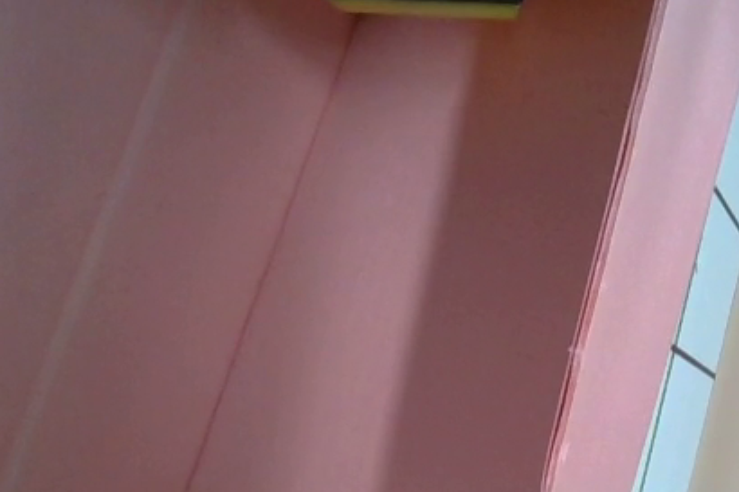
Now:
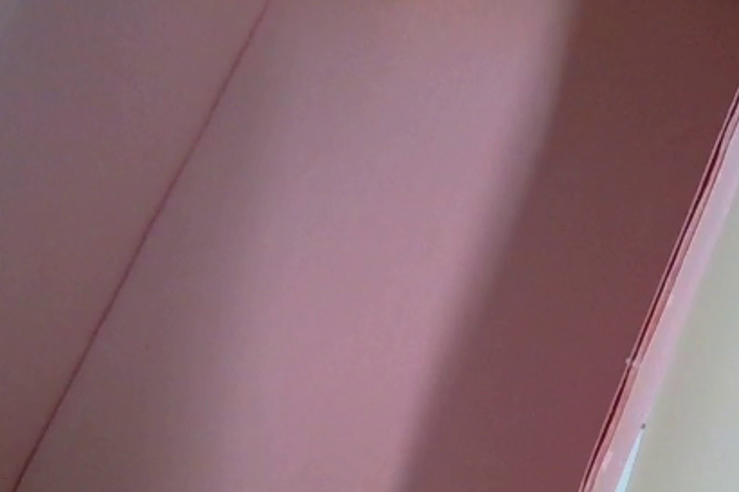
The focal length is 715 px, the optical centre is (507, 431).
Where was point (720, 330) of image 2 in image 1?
out of view
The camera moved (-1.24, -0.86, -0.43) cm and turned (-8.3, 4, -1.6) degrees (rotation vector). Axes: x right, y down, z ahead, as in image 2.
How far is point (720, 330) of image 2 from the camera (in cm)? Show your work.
In image 1: out of view, so can't triangulate
Estimated depth ≈ 53.8 cm
